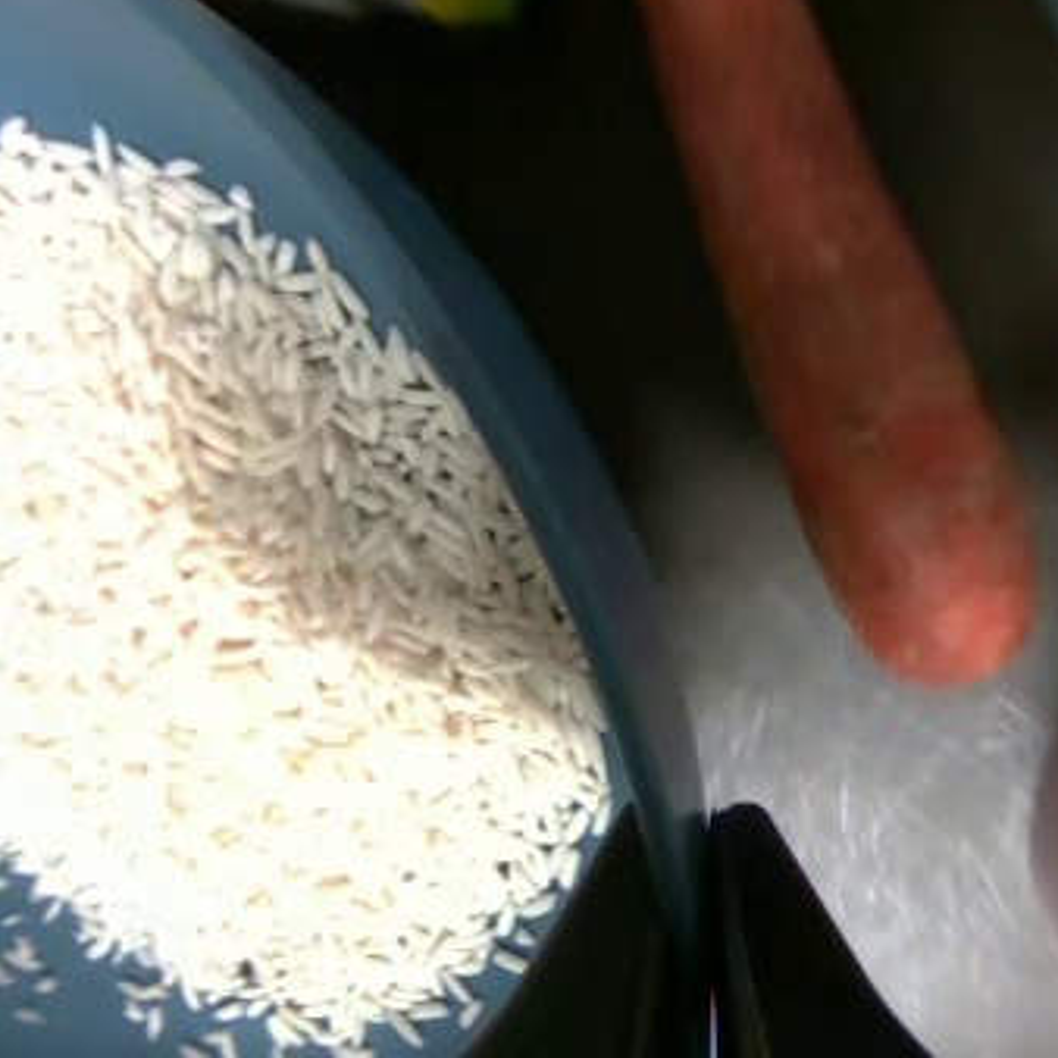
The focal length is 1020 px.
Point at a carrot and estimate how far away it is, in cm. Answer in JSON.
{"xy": [884, 430], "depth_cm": 12.6}
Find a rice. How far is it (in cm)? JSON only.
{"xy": [189, 665], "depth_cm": 15.1}
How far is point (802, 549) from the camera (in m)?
0.157
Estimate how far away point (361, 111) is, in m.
0.153
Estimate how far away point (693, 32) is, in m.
0.126
